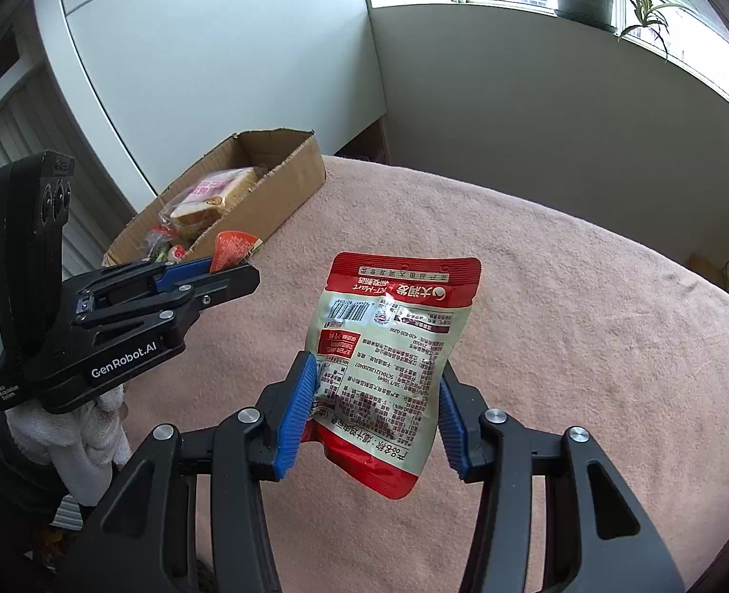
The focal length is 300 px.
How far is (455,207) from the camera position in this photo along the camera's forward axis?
0.854 feet

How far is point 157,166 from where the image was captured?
0.317 m

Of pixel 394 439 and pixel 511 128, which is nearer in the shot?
pixel 394 439

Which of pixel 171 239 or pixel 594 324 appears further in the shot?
pixel 171 239

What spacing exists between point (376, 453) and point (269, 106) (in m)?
0.540

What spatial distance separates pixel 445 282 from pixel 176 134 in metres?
0.430

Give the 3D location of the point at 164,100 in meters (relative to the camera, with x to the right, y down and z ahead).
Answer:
(-0.284, -0.269, 0.273)

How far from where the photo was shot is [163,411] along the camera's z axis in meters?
0.202

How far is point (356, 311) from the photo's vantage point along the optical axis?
13.2 centimetres

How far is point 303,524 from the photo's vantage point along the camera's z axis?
0.142 meters

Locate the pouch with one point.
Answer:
[391, 346]

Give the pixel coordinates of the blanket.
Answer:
(583,278)

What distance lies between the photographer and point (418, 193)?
28.3cm

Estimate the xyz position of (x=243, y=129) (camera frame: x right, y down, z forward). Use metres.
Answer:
(-0.204, -0.278, 0.408)

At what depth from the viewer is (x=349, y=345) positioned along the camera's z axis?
12.4cm

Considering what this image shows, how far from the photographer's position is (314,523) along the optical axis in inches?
5.59

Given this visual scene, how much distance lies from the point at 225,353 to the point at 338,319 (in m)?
0.143

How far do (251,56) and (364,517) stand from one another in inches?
23.44

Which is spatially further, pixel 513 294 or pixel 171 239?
pixel 171 239
